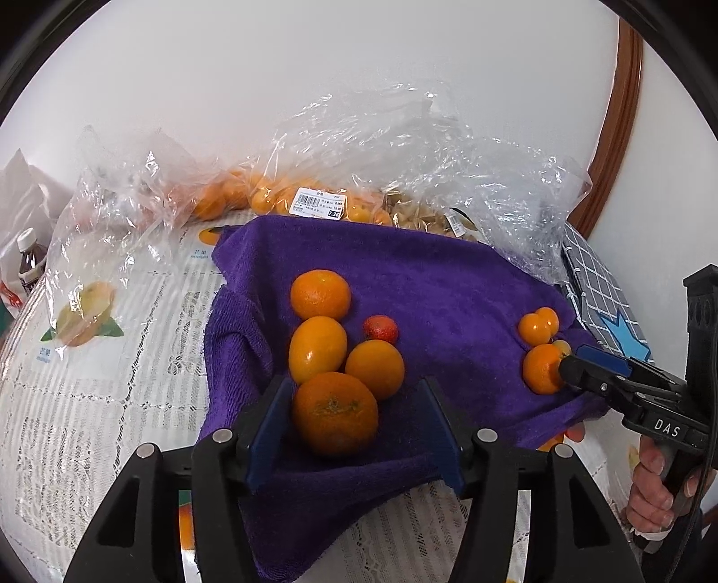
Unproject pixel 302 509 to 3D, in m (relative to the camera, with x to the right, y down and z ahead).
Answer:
(-0.020, 0.074, 0.083)

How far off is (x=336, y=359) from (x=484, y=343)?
141mm

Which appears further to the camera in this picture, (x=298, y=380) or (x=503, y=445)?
(x=298, y=380)

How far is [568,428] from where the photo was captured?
16.9 centimetres

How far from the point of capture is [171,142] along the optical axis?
0.19 m

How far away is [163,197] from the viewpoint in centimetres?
19.0

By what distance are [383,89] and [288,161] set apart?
0.14 m

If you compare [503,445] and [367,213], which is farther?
[367,213]

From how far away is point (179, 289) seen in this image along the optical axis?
187mm

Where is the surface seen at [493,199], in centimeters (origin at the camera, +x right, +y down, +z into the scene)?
(18.5, -14.9, 31.3)

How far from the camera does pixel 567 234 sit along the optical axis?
364 mm

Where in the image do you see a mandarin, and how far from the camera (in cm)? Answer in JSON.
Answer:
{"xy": [334, 413], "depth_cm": 10.8}

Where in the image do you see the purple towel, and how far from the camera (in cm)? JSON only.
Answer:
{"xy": [448, 287], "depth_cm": 26.6}

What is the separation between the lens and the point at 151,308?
0.17 m

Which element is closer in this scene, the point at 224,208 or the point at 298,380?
the point at 298,380

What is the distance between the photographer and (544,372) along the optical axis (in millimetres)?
175

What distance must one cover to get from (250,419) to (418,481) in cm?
7.8

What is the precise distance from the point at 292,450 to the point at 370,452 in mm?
40

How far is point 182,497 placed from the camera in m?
0.09
